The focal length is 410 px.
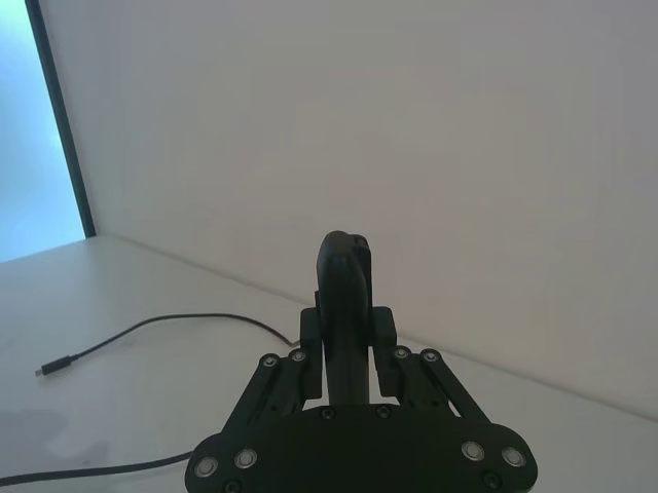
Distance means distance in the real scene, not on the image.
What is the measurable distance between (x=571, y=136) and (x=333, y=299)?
1.054 feet

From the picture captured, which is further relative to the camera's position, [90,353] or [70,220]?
[70,220]

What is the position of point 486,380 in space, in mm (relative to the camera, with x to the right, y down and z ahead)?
(171, 147, 441)

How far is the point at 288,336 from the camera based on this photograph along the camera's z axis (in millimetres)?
525

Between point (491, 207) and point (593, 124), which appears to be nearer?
point (593, 124)

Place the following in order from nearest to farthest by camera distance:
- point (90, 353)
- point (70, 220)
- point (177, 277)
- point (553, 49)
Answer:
point (553, 49)
point (90, 353)
point (177, 277)
point (70, 220)

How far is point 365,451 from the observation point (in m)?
0.104

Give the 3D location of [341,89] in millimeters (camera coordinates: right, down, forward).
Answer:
(13, -183, 471)

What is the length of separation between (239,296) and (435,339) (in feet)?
0.977

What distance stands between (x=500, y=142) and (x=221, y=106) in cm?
38.7

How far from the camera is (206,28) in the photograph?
0.549 m

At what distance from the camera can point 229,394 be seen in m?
0.432

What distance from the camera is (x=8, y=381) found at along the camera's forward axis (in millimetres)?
452

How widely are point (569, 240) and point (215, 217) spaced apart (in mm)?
511

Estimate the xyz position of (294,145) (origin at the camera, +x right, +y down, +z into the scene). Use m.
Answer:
(-0.048, -0.134, 0.536)

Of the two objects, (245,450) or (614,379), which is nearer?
(245,450)

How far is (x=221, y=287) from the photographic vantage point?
0.648 meters

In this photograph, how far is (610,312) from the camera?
0.398 metres

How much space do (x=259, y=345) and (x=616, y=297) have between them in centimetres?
39.3

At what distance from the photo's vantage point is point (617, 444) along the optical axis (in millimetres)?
370

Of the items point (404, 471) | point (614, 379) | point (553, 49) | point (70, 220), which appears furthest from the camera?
point (70, 220)

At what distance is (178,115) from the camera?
0.638 meters

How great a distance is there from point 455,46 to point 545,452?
390mm
